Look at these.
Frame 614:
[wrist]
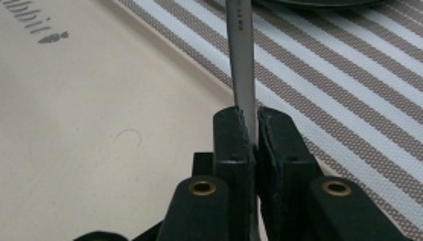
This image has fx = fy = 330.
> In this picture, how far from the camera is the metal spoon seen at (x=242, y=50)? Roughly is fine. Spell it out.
eleven centimetres
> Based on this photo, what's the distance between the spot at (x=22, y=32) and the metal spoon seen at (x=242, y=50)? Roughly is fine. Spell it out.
nineteen centimetres
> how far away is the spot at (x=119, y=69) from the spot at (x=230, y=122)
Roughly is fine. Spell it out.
fourteen centimetres
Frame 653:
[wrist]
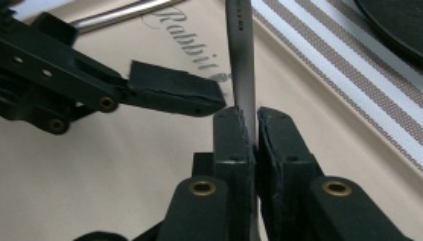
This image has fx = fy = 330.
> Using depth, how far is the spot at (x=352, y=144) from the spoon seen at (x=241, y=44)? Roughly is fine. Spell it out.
twelve centimetres
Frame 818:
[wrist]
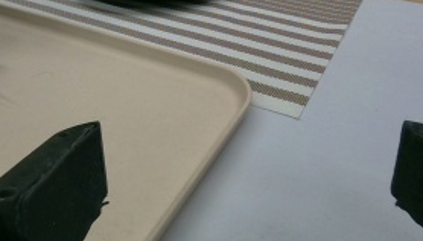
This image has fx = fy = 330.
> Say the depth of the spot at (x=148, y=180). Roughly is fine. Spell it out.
eighteen centimetres
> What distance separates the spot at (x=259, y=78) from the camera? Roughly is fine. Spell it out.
twenty-five centimetres
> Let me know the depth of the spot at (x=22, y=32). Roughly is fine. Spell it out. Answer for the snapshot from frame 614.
twenty-three centimetres
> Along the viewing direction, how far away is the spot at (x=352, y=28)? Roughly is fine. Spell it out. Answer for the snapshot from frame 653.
twenty-five centimetres
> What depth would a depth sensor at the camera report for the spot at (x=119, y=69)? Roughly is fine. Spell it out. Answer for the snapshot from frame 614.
twenty-one centimetres
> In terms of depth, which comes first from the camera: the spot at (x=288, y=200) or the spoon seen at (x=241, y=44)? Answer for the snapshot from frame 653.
the spot at (x=288, y=200)
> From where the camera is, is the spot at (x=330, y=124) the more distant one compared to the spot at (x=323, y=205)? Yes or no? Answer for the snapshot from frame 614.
yes
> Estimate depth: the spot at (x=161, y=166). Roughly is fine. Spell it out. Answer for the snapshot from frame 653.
twenty centimetres
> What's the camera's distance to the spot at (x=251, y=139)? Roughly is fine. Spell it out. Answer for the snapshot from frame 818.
twenty centimetres
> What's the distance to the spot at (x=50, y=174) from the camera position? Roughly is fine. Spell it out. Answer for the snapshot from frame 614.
eighteen centimetres
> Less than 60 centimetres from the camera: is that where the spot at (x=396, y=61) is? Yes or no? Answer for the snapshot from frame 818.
yes
